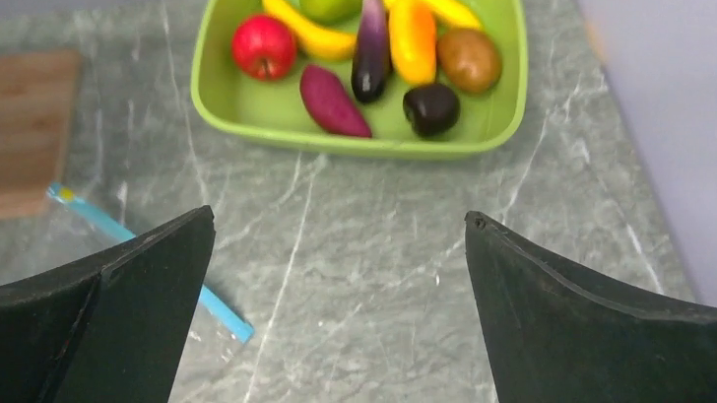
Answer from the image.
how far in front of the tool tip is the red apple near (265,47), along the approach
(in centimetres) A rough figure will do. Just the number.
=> 33
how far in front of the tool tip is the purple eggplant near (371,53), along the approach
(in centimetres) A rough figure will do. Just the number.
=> 34
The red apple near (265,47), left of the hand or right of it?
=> left
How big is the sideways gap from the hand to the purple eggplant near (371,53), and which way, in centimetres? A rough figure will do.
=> 3 to the right
